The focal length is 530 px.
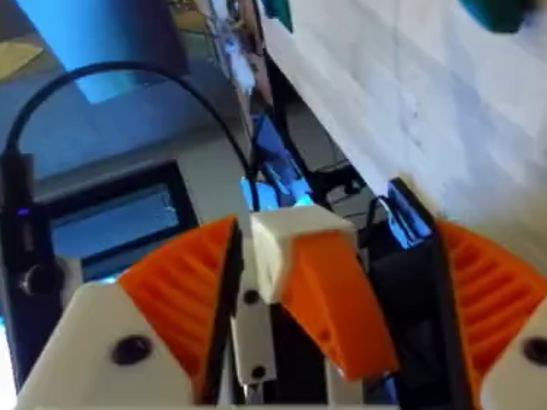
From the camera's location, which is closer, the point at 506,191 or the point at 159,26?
the point at 506,191

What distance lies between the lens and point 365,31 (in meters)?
0.449

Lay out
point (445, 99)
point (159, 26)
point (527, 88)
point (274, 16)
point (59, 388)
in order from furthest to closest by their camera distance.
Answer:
1. point (159, 26)
2. point (274, 16)
3. point (445, 99)
4. point (527, 88)
5. point (59, 388)

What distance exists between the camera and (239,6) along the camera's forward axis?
146.3cm

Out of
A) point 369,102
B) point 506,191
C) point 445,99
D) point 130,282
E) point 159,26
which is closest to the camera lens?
point 130,282

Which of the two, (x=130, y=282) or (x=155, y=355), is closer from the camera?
(x=155, y=355)

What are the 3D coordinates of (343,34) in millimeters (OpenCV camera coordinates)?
(67, -162, 502)

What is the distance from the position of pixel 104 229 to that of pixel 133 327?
2512 millimetres

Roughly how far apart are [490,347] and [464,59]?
22.6 cm

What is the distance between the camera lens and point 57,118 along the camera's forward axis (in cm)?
244.9

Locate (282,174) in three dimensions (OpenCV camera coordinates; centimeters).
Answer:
(1.5, -5.1, 88.2)

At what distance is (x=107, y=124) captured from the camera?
8.240 ft

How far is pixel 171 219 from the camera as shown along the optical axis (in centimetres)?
251.4

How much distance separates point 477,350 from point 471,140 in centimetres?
23.2

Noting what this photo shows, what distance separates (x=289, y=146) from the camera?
80.5cm

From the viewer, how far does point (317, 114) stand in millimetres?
701

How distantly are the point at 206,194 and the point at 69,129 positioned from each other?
669 mm

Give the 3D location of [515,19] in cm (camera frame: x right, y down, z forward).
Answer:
(11.6, -8.9, 24.5)

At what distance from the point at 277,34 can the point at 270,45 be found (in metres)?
0.070

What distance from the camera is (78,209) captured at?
260.9 cm

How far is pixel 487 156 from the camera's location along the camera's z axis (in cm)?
33.1

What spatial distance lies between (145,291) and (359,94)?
0.404m
